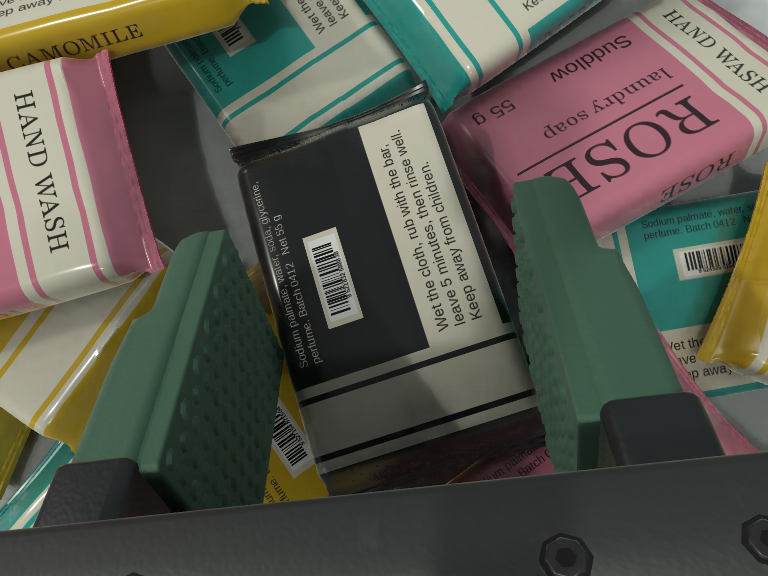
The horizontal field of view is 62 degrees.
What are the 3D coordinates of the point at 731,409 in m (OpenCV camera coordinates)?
(0.091, 0.032, 0.168)

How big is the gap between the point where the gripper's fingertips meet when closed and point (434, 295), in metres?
0.011

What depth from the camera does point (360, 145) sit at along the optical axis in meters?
0.143

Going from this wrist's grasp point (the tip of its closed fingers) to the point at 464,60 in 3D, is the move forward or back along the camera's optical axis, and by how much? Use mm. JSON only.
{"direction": "forward", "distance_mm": 22}

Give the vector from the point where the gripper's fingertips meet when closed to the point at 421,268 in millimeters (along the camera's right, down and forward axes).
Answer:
(8, -2, 5)

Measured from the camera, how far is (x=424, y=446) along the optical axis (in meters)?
0.131

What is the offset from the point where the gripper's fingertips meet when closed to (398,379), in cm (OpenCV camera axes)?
(0.3, 2.1, 0.1)

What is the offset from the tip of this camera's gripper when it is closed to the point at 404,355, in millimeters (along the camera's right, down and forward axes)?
(4, 16, 2)

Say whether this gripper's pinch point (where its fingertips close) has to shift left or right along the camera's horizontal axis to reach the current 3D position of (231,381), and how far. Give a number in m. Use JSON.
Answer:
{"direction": "left", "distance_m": 0.027}

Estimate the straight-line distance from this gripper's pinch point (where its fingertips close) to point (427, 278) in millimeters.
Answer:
10

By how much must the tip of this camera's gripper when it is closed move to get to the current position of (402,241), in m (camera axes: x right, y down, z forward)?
(0.004, -0.008, 0.006)

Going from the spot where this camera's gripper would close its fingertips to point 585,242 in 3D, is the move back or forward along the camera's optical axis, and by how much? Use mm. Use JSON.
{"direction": "back", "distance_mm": 32}

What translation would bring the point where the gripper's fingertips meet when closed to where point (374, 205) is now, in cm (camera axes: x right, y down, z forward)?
(-0.2, -1.6, 0.9)

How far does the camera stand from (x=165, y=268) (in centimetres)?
14.3

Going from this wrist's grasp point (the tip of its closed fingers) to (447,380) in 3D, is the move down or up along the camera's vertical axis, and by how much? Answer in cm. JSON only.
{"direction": "down", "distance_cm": 2.1}

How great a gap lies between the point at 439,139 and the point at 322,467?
7.5cm

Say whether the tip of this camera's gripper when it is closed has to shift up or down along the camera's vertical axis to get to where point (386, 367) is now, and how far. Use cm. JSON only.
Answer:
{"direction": "down", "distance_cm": 1.8}

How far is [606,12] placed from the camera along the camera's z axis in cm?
18.1

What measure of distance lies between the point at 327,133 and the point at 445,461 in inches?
3.07

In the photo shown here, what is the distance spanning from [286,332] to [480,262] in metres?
0.044
